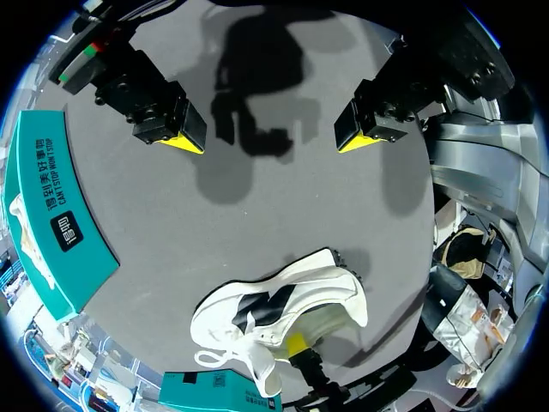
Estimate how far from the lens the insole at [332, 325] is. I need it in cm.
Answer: 21.2 cm
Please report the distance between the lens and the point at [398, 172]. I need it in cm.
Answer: 24.2 cm
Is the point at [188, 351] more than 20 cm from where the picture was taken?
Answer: Yep
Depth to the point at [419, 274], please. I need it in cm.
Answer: 33.0 cm
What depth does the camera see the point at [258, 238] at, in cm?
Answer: 25.1 cm
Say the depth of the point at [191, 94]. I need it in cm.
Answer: 18.1 cm
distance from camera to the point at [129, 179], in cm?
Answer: 20.4 cm
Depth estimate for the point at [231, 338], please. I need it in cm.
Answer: 21.5 cm
